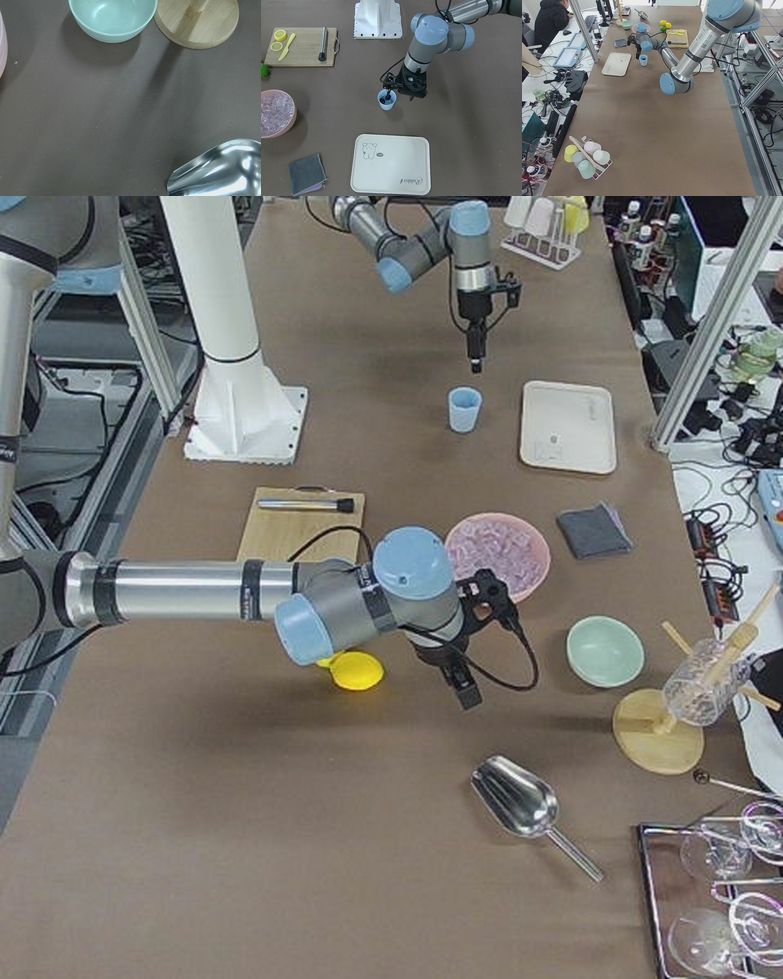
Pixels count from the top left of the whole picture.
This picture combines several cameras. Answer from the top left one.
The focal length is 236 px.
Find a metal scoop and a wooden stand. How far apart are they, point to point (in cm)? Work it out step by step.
Metal scoop: pixel (218, 184), depth: about 33.3 cm
Wooden stand: pixel (198, 21), depth: about 40.2 cm
Difference across the image: about 26.1 cm
Depth difference = 40.2 - 33.3 = 6.9 cm
Distance = sqrt(difference across the image^2 + depth difference^2) = sqrt(26.1^2 + 6.9^2) = 27.0 cm
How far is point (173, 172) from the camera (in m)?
0.353
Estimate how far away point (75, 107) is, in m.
0.373
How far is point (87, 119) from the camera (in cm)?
36.9
